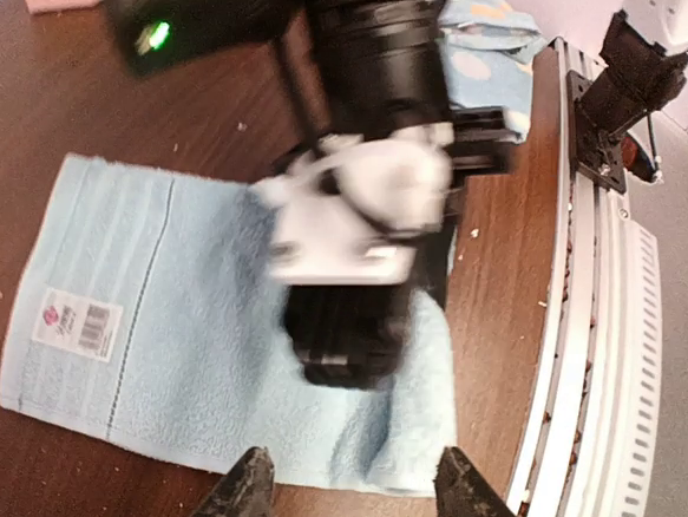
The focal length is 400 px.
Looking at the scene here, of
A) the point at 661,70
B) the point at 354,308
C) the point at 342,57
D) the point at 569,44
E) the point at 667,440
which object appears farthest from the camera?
the point at 569,44

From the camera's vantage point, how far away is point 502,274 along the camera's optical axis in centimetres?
25.4

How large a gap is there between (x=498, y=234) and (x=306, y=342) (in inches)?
8.33

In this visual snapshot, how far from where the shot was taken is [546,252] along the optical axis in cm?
27.3

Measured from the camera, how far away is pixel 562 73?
423mm

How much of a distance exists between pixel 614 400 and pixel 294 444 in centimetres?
21.9

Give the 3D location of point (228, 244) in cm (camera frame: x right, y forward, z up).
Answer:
(-6.6, 21.9, 0.8)

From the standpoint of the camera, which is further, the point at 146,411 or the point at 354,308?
the point at 146,411

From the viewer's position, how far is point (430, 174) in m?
0.12

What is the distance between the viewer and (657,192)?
0.35 m

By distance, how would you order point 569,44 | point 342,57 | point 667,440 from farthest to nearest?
point 569,44 → point 667,440 → point 342,57

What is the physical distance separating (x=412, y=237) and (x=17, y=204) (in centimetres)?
25.9

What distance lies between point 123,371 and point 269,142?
0.574 ft

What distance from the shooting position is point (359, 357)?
94mm

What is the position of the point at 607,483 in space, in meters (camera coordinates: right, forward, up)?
(0.174, 0.194, -0.149)

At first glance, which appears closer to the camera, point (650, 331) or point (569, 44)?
point (650, 331)

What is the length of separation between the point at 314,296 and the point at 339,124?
0.258 ft

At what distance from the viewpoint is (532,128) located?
0.34 meters

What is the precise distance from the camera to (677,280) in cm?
29.5

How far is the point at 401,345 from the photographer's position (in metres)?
0.10

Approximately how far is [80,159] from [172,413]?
0.18 metres

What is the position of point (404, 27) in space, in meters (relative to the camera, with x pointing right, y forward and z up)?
(0.022, 0.128, 0.085)

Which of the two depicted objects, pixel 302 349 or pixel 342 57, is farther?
pixel 342 57
